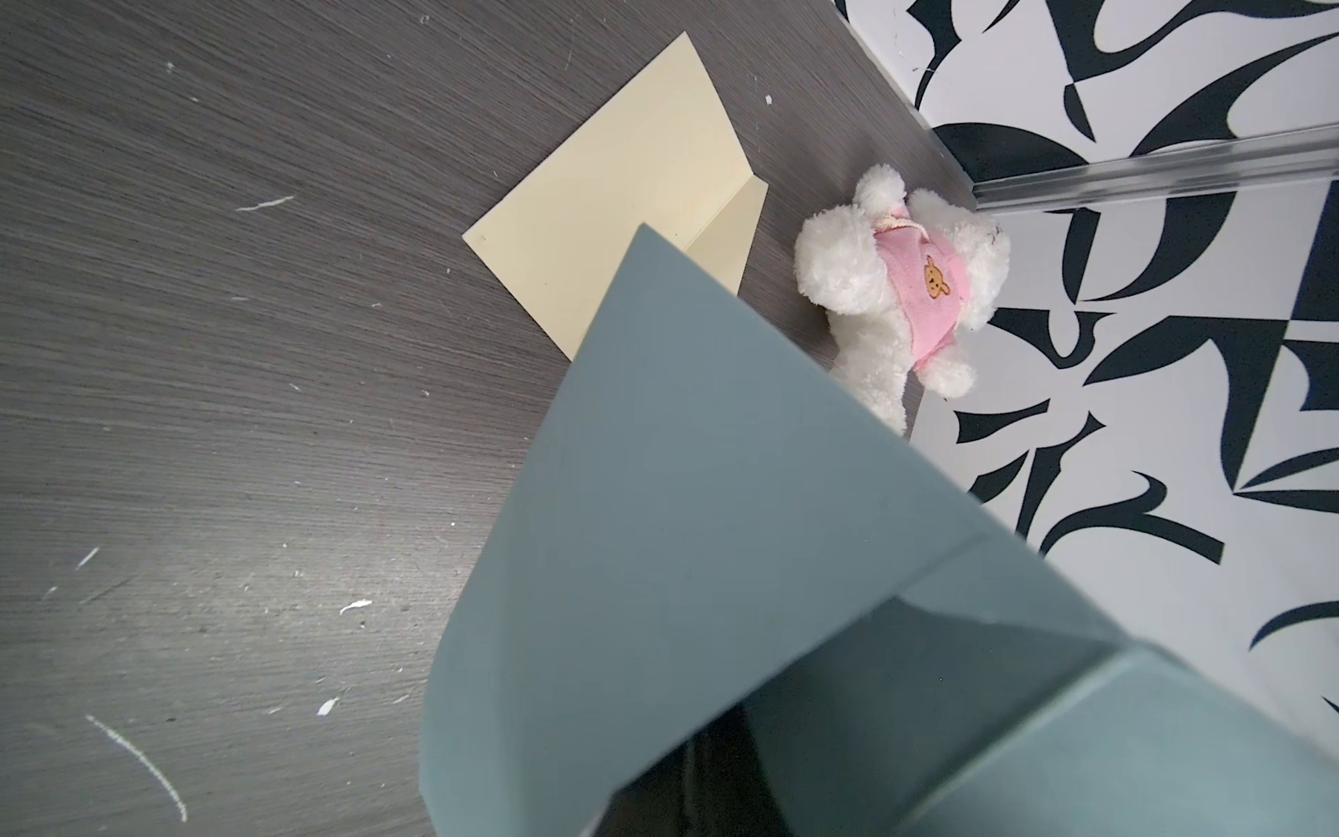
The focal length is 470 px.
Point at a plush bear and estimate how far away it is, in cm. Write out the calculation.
Position in the image: (904, 266)
Opposite edges: (837, 345), (993, 220)
Apparent size = sqrt((993 - 837)**2 + (345 - 220)**2) = 200 px
Actual size ~ 19.2 cm
Depth = focal length * actual size / apparent size = 470 * 19.2 / 200 = 45.1 cm
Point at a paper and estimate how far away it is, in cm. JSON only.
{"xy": [653, 164], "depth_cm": 34.2}
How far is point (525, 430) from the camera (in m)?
0.323
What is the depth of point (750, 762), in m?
0.066
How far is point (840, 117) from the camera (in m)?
0.457
